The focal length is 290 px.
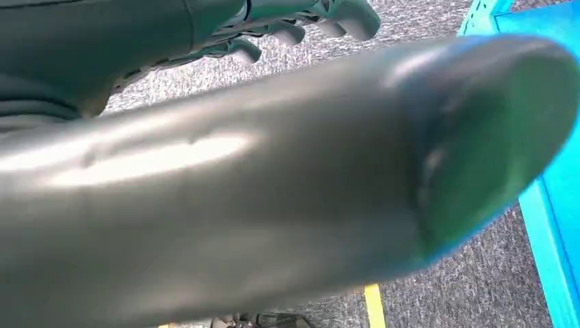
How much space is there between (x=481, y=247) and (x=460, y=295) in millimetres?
79

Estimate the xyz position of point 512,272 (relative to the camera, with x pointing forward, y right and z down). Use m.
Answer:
(0.429, 0.322, 0.159)

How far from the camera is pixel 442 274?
1.476ft

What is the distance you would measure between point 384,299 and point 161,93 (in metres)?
0.595

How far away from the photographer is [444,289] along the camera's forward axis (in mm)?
446

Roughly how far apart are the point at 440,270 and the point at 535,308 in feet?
0.428

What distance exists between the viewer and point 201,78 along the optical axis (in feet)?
2.013

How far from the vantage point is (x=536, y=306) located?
0.416 metres

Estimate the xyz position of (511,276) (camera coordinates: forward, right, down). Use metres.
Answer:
(0.428, 0.321, 0.164)

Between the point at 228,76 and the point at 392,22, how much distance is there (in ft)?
1.097

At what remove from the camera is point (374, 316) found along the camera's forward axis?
0.460 m

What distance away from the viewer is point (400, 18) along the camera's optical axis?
0.534m

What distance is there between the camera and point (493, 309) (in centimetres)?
42.7

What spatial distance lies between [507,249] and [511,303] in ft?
0.255

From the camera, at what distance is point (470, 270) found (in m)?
0.442

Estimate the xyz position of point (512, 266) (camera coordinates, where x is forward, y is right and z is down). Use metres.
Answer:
(0.430, 0.323, 0.150)

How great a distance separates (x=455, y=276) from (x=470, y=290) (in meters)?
0.029

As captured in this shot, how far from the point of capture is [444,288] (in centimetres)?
44.6
